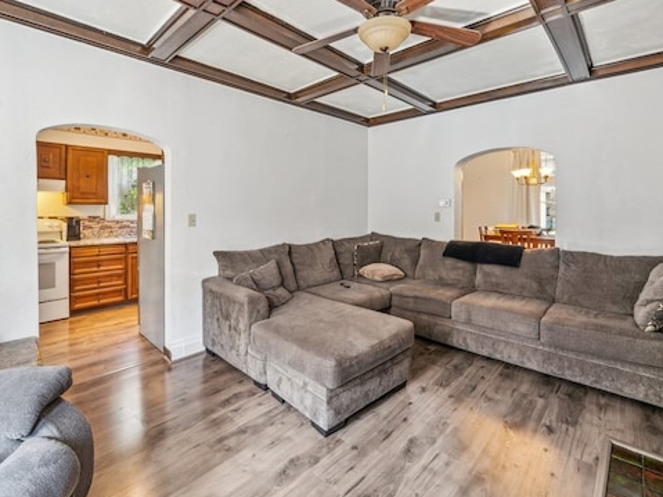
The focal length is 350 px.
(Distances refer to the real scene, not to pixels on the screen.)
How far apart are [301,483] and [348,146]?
418 centimetres

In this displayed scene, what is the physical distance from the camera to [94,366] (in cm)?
312

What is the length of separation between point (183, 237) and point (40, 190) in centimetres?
287

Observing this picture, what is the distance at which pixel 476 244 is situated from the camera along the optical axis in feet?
13.3

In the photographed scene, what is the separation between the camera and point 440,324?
11.7 ft

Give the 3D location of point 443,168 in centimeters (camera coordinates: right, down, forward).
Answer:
(146, -106, 459)

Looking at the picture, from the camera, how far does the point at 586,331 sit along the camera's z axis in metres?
2.74

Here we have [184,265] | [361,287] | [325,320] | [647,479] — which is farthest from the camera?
[361,287]

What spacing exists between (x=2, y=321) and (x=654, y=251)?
5.31 m

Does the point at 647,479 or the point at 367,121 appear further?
the point at 367,121

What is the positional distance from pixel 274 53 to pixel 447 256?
112 inches

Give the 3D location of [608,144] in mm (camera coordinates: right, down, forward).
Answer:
(2672, -1012, 3414)

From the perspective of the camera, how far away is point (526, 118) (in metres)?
3.86

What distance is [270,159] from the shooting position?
402 centimetres

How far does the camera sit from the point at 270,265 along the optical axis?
3.53m

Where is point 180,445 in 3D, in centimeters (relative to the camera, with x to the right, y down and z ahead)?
(-91, 117, 215)

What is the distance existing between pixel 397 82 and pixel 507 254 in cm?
212

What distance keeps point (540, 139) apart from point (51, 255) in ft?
18.9

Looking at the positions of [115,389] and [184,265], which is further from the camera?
[184,265]

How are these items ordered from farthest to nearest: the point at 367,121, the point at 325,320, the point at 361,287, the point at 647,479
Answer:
the point at 367,121 > the point at 361,287 > the point at 325,320 > the point at 647,479

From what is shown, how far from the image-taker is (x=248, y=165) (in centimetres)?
380

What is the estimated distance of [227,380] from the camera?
2.95 m

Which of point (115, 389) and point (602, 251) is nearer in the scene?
point (115, 389)
